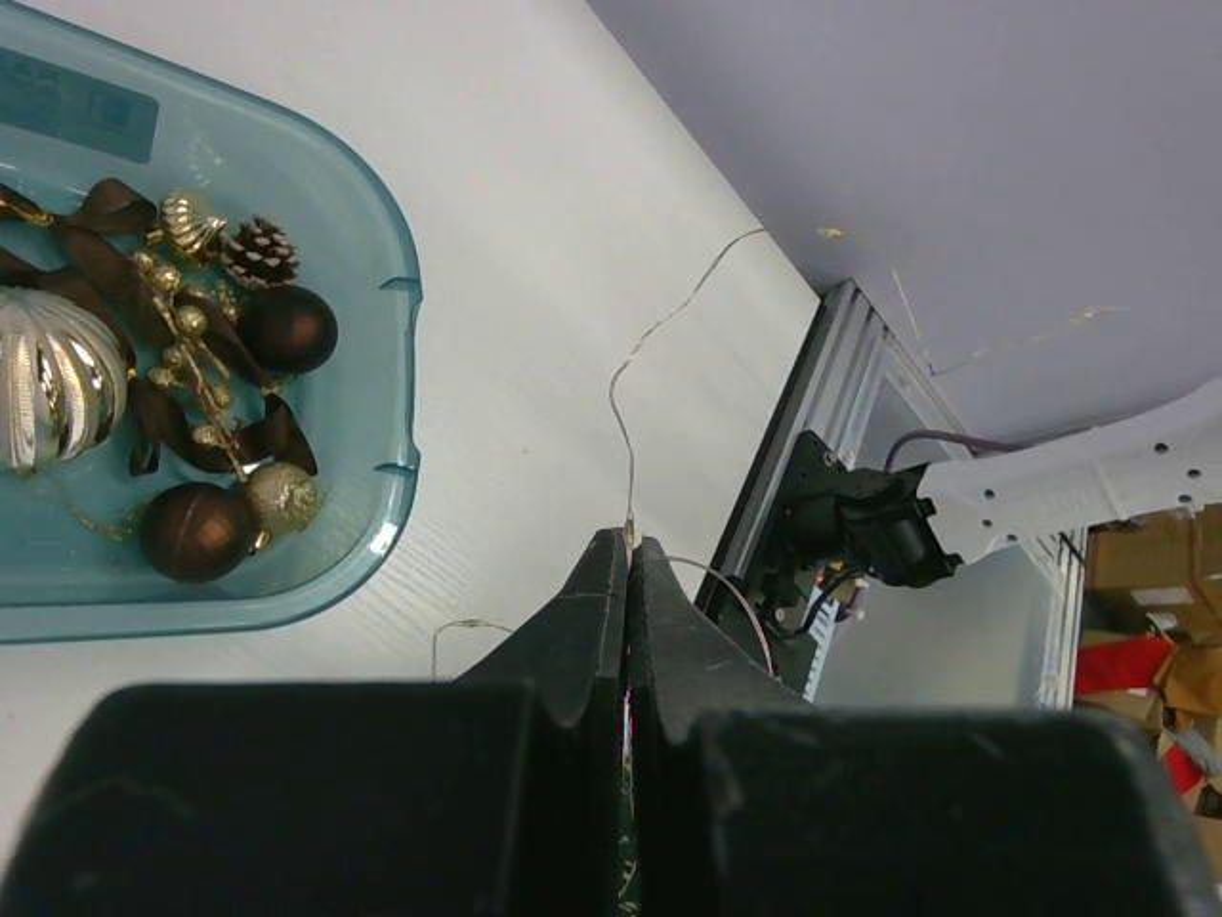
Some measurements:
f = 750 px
Which vertical direction in the frame gets the small pine cone over to the gold glitter ball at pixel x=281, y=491? Down.
Toward the teal tray at pixel x=96, y=109: must the gold glitter ball shift left or right in the frame? Left.
Check this for me: is the gold glitter ball wider than 2.3 inches? (yes/no) No.
Which vertical direction in the frame gets the teal tray at pixel x=96, y=109 over to the gold glitter ball? Down.
Given a maximum jaw aperture of 2 inches, is the small pine cone narrow enough to be grasped between the jaws? (yes/no) Yes.
If the camera stays put, does the small pine cone need to go right or left to end up horizontally centred? Right.
